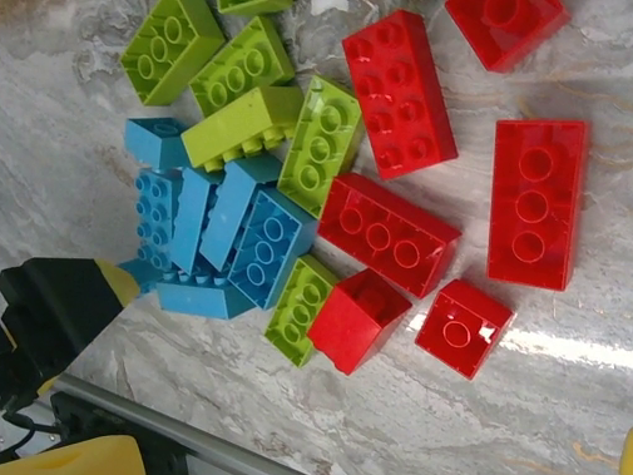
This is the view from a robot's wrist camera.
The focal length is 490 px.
> If you average the pixel positions of the lime brick at x=178, y=39 and the blue lego at x=281, y=231, is the result to the right or left of the blue lego at x=281, y=231?
Left.
> Which of the blue lego at x=281, y=231 or the lime brick at x=178, y=39 leaves more empty space between itself and the top of the image?
The blue lego.
> Suppose the image is a map with north at the bottom. Is the blue lego at x=281, y=231 north of the lime brick at x=178, y=39?
Yes.
> Should a gripper that must stay clear of the blue lego at x=281, y=231 avoid moving left from the lime brick at x=178, y=39, as seen by the camera?
No.
> To tow the on-edge blue brick at x=201, y=183 further from the centre of the photo, which side of it should the rope be tied to, right or left?
Left.
